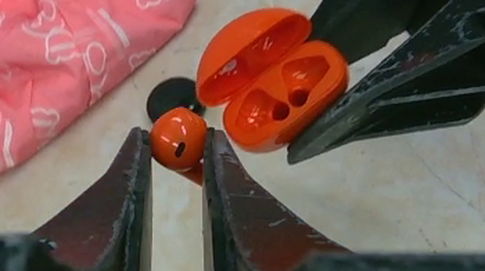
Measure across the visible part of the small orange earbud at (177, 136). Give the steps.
Actual size ≈ 1.6 cm
Edges: (175, 171), (180, 107)
Size in the image = √((180 − 175)² + (171 − 107)²) = 64 px
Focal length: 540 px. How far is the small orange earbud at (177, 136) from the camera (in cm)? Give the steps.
Depth = focal length × actual size ÷ size in the image = 540 × 1.6 ÷ 64 = 13.5 cm
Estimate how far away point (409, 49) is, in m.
0.175
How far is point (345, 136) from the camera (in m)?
0.204
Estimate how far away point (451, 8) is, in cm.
16.7
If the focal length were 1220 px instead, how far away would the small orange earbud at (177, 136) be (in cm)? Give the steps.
Depth = focal length × actual size ÷ size in the image = 1220 × 1.6 ÷ 64 = 30.5 cm
